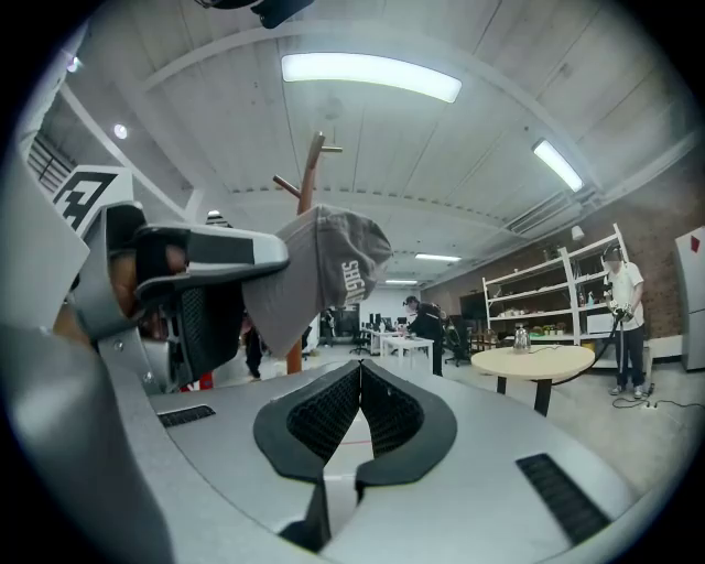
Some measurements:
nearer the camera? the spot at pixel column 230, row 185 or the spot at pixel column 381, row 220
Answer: The spot at pixel column 230, row 185
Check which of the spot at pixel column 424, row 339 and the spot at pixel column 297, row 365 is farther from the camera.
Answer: The spot at pixel column 424, row 339
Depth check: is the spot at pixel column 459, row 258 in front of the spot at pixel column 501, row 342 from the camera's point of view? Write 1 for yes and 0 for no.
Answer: 0
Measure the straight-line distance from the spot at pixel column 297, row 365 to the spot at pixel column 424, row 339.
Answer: 2.25 m
